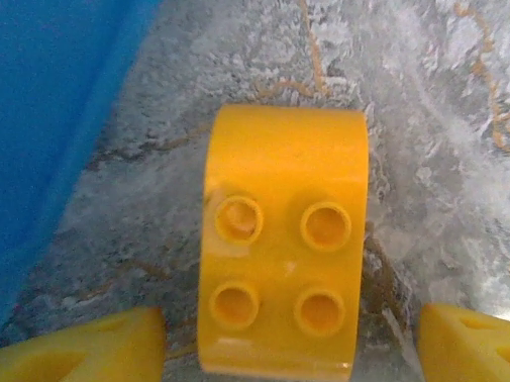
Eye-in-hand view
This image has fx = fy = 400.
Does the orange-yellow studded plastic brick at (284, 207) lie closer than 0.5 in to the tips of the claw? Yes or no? no
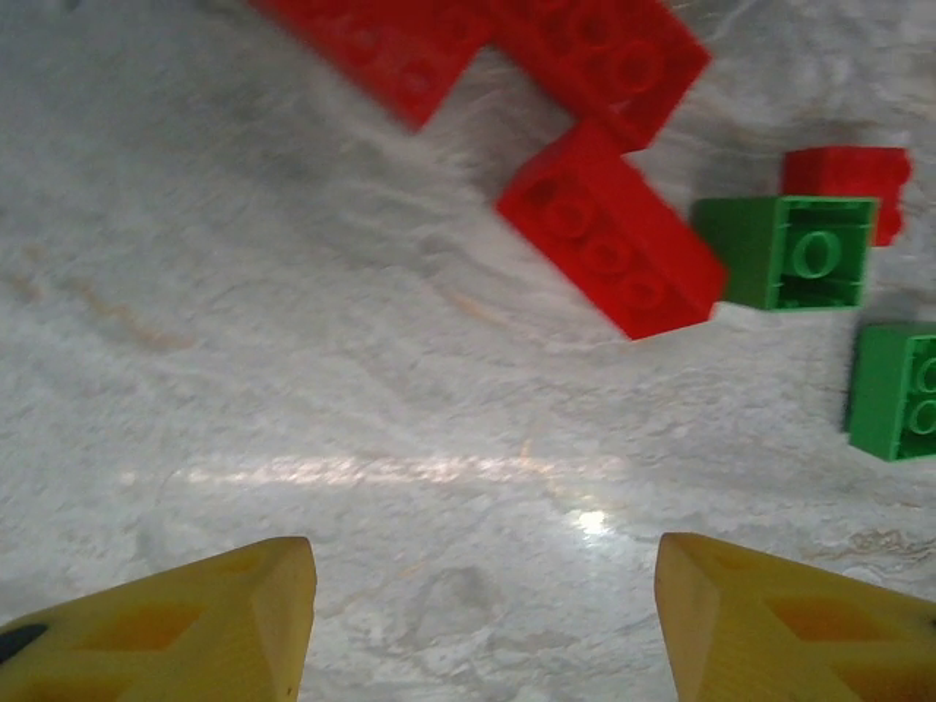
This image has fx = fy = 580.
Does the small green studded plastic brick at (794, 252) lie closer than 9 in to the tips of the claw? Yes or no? yes
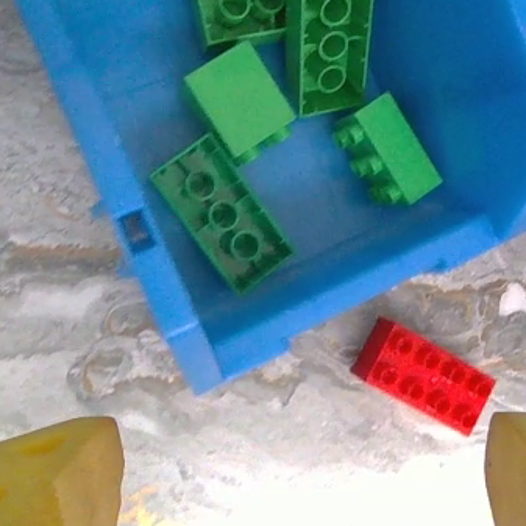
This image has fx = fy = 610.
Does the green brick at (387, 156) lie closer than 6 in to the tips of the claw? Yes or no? no
